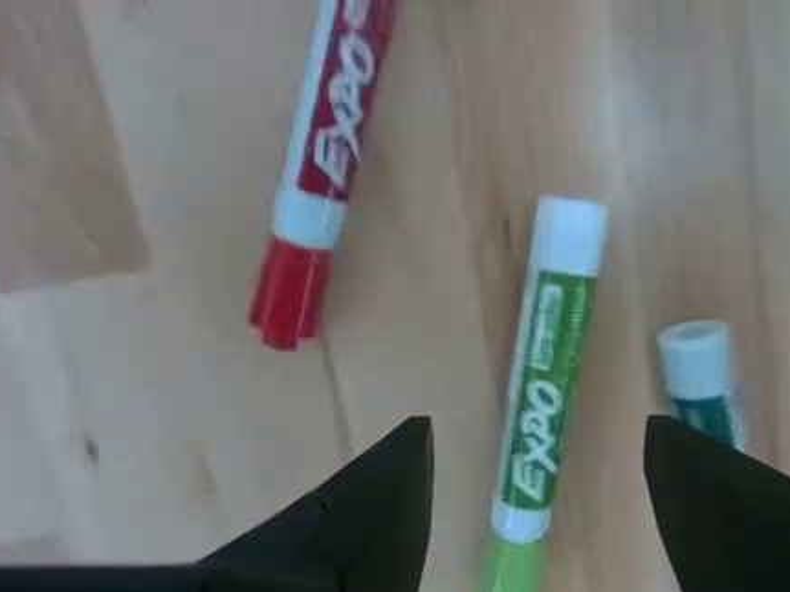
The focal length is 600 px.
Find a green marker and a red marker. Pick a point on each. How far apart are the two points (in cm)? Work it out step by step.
Green marker: pixel (539, 387), depth ≈ 15.1 cm
Red marker: pixel (319, 175), depth ≈ 14.0 cm
Gap across the image ≈ 7.3 cm
Depth gap = 15.1 − 14.0 = 1.1 cm
Total distance = √(gap across the image² + depth gap²) = √(7.3² + 1.1²) = 7.4 cm
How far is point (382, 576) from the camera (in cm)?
7.2
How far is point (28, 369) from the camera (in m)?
0.166
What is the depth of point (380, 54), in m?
0.140
